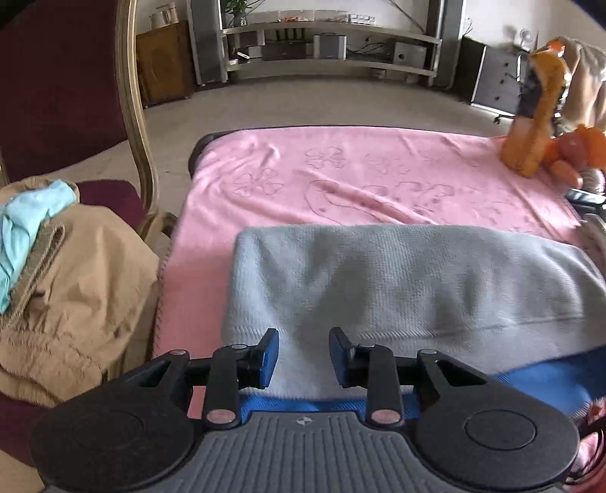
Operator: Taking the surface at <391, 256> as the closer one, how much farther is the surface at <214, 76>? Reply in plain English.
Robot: The range offset of the surface at <214, 76> beyond the surface at <391, 256> is 1.47 meters.
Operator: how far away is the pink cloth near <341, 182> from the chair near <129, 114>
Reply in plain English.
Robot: In the real scene, the chair near <129, 114> and the pink cloth near <341, 182> are separated by 0.31 meters, point to point.
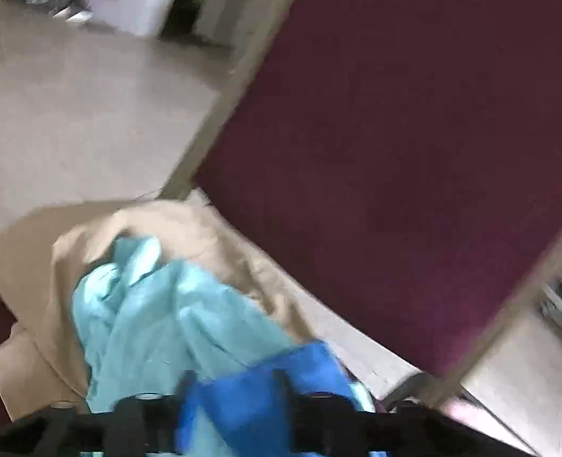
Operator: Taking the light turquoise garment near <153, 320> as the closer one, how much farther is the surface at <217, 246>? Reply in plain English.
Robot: The range offset of the surface at <217, 246> beyond the light turquoise garment near <153, 320> is 0.10 meters.
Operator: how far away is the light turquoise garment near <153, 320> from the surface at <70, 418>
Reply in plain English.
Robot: In the real scene, the surface at <70, 418> and the light turquoise garment near <153, 320> are separated by 0.19 meters, point to point.
